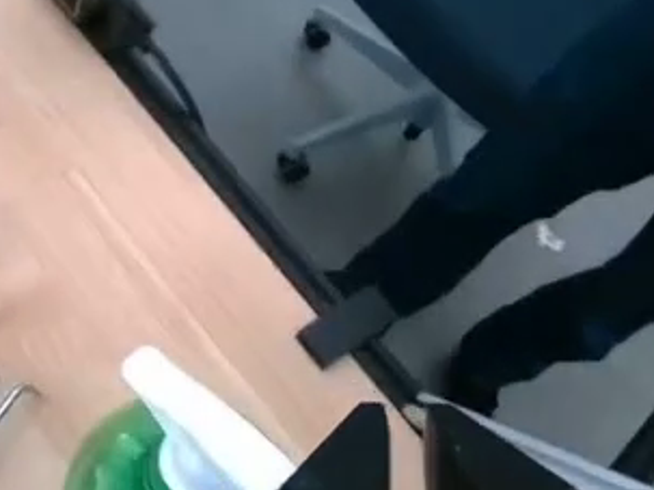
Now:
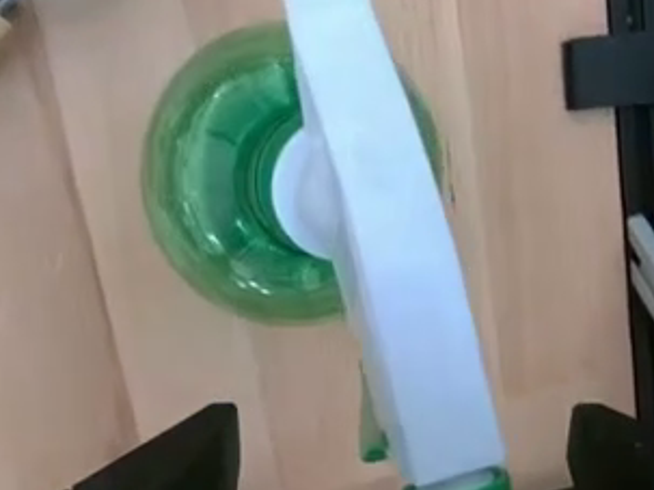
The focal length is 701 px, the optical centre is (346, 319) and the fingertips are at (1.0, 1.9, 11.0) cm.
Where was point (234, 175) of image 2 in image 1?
out of view
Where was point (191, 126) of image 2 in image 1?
out of view
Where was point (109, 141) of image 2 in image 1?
out of view
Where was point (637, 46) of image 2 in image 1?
[341, 314]
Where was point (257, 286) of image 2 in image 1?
out of view
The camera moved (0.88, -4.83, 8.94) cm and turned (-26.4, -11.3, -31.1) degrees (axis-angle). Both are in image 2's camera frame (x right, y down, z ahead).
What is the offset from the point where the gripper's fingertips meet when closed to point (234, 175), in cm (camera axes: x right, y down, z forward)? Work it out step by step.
Match in image 1: out of view, so can't triangulate
Depth by eye ≈ 17.5 cm
Right of the camera = (x - centre x) * depth / focal length = (234 - 346) * 17.5 / 701 = -2.8 cm
Down from the camera = (y - centre y) * depth / focal length = (175 - 319) * 17.5 / 701 = -3.6 cm
From the fingertips = (right, down, depth) - fingertips = (-2.8, -3.6, 17.5) - (1.0, 1.9, 11.0) = (-3.8, -5.5, 6.5) cm
Between the fingers? no
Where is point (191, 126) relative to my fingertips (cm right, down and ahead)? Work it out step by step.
Match in image 1: out of view, so can't triangulate
Depth by eye ≈ 18.0 cm
Right of the camera = (x - centre x) * depth / focal length = (191 - 346) * 18.0 / 701 = -4.0 cm
Down from the camera = (y - centre y) * depth / focal length = (126 - 319) * 18.0 / 701 = -5.0 cm
From the fingertips = (right, down, depth) - fingertips = (-4.0, -5.0, 18.0) - (1.0, 1.9, 11.0) = (-5.0, -6.9, 7.0) cm
Between the fingers? no
